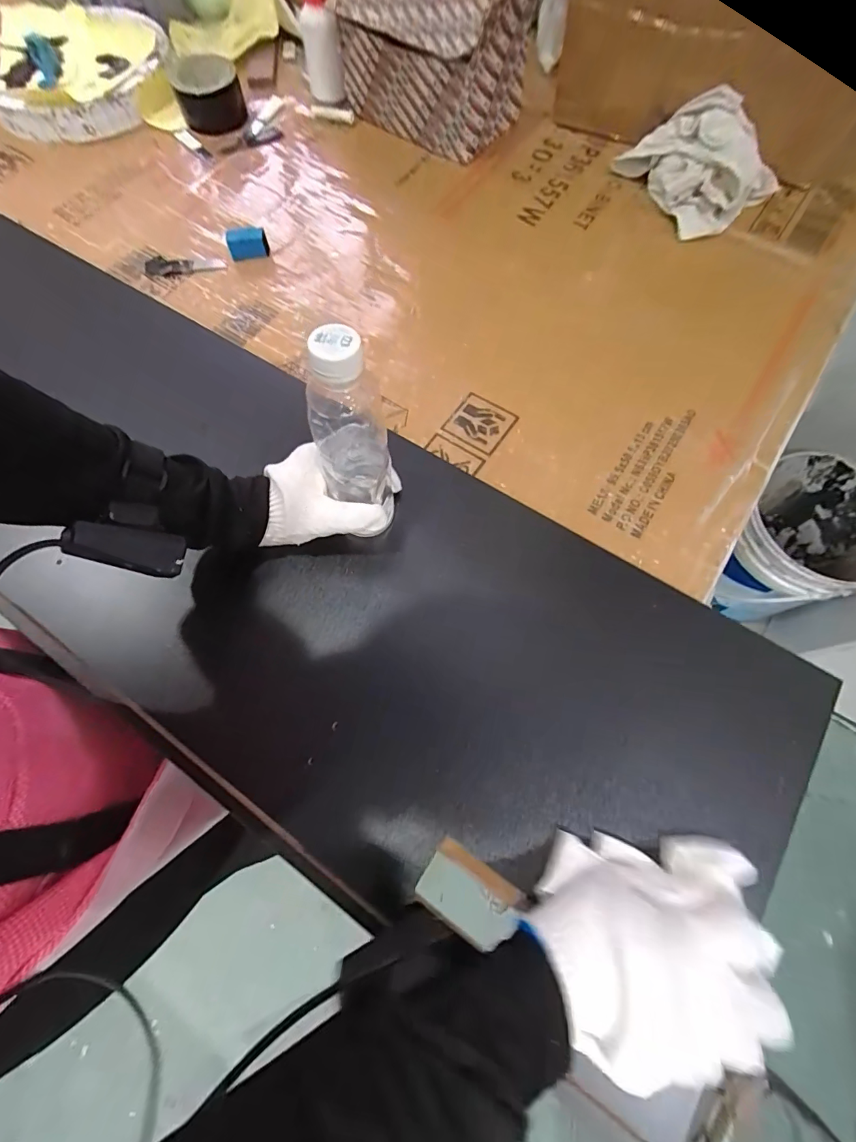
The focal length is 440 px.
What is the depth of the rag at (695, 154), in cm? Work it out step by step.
Edge pixels: (617, 175), (731, 87)
Actual span ≈ 17.6 cm
Span in pixels = sqrt((731 - 617)^2 + (175 - 87)^2) = 144 px
Depth = focal length * actual span / span in pixels = 440 * 17.6 / 144 = 53.8 cm
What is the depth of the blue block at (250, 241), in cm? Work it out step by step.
Edge pixels: (225, 243), (268, 243)
Actual span ≈ 5.4 cm
Span in pixels = 268 - 225 = 43 px
Depth = focal length * actual span / span in pixels = 440 * 5.4 / 43 = 55.3 cm
